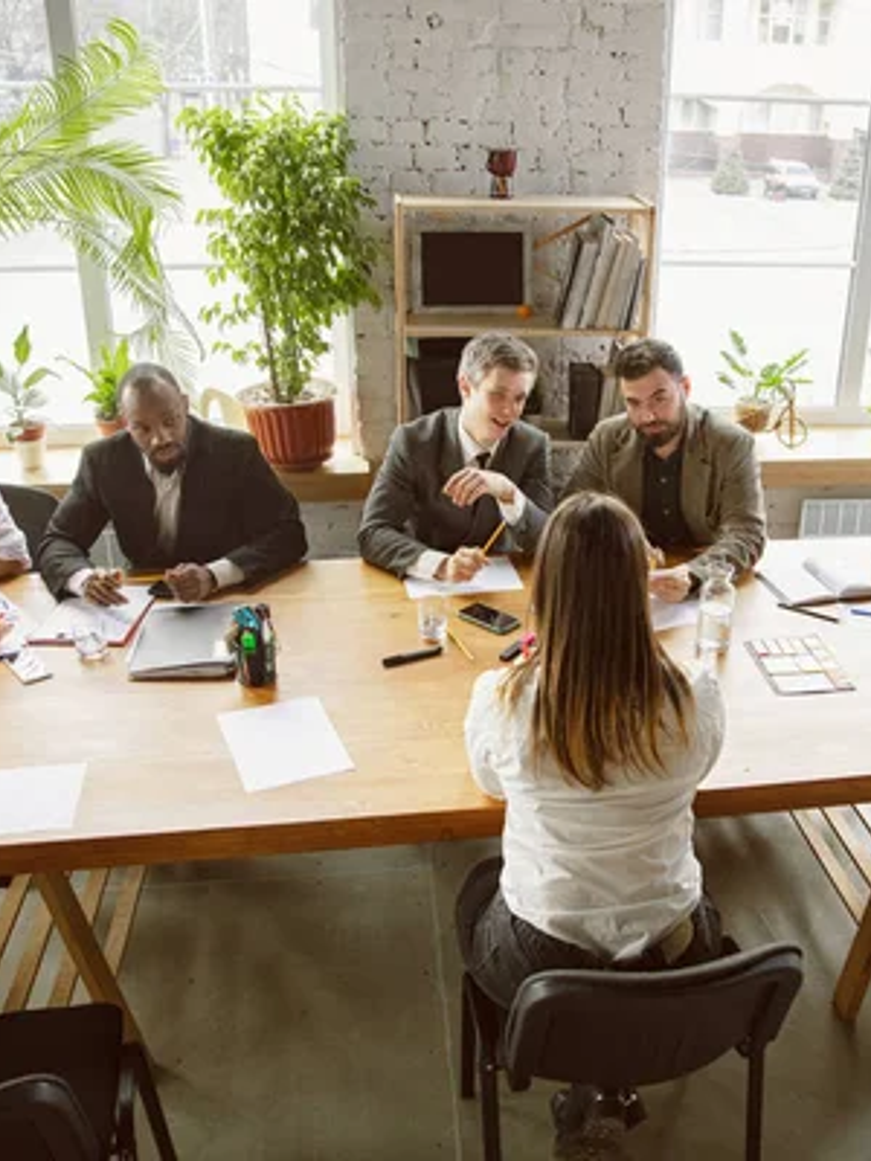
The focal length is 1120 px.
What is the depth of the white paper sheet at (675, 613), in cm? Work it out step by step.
Edges: (651, 615), (697, 615)
Real span across the view ≈ 10.8 cm
Span in pixels = 697 - 651 = 46 px
Distance from the camera = focal length × real span / span in pixels = 1120 × 10.8 / 46 = 263.0 cm
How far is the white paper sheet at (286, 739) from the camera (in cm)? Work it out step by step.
Edges: (230, 756), (337, 731)
Real span across the view ≈ 20.4 cm
Span in pixels = √((337 - 230)² + (756 - 731)²) = 110 px
Distance from the camera = focal length × real span / span in pixels = 1120 × 20.4 / 110 = 207.7 cm
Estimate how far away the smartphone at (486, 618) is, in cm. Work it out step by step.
Edges: (462, 607), (516, 631)
Real span across the view ≈ 13.6 cm
Span in pixels = √((516 - 462)² + (631 - 607)²) = 59 px
Distance from the camera = focal length × real span / span in pixels = 1120 × 13.6 / 59 = 258.2 cm
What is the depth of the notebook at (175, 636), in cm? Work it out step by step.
Edges: (128, 656), (234, 656)
Real span across the view ≈ 22.7 cm
Span in pixels = 234 - 128 = 106 px
Distance from the camera = focal length × real span / span in pixels = 1120 × 22.7 / 106 = 239.8 cm
